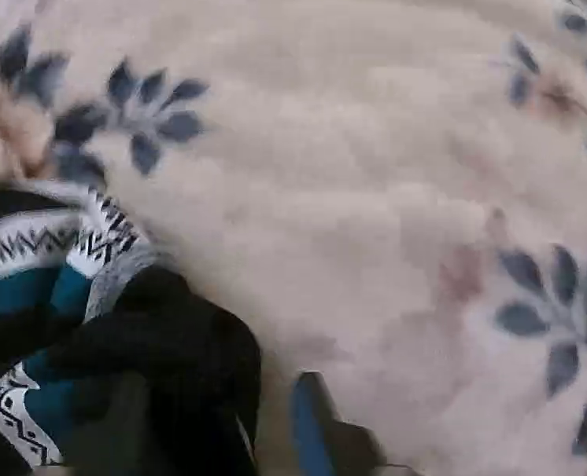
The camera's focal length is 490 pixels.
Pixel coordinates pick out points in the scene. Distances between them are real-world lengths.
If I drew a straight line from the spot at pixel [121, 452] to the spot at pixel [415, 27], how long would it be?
0.172 metres
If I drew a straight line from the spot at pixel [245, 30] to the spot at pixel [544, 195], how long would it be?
0.127 metres
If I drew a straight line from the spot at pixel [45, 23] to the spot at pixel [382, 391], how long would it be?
0.194 metres
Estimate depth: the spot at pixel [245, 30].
0.169 metres
